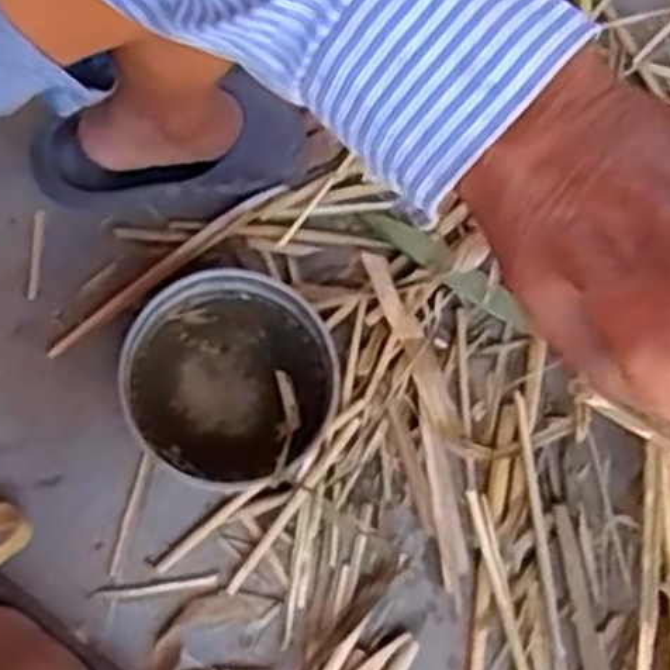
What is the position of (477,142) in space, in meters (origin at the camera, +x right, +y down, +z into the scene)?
(0.040, -0.054, 0.285)

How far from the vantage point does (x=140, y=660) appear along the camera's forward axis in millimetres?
788

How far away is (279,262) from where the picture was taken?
2.789 ft

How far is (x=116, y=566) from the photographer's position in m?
0.799

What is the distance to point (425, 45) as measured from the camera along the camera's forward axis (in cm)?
28.5

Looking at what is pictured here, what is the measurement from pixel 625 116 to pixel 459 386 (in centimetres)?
56.3

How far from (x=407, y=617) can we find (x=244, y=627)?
0.125 m

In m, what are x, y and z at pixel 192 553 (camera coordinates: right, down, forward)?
(-0.112, 0.168, 0.807)

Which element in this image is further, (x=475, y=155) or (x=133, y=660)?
(x=133, y=660)

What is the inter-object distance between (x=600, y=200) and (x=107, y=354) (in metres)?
0.611

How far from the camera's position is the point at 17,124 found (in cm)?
83.2

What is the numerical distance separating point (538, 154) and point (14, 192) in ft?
2.120

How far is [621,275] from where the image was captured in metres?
0.266

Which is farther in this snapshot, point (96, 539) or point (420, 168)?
point (96, 539)

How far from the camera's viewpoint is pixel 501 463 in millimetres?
828

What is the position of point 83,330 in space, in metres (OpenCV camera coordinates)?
(-0.206, -0.003, 0.827)

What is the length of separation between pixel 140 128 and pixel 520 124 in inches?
19.52

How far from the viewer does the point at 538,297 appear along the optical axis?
0.294m

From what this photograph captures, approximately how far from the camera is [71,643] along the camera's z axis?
0.779 metres

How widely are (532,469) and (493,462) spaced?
30 millimetres
